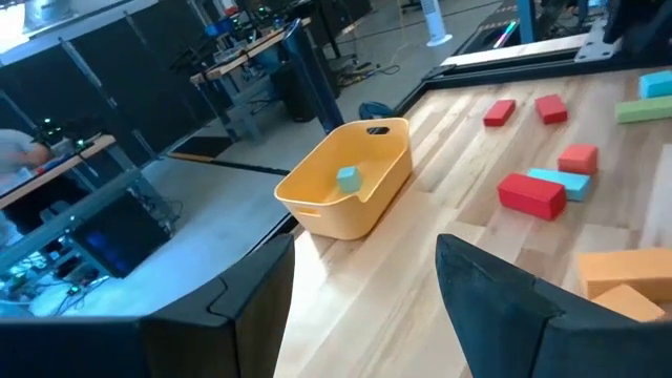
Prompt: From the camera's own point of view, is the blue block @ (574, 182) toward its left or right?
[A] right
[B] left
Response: A

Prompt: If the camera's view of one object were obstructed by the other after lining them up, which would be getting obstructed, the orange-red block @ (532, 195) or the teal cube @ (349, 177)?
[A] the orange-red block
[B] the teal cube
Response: B

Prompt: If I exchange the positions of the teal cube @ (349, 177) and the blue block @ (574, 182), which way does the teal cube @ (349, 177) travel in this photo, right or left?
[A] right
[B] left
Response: A

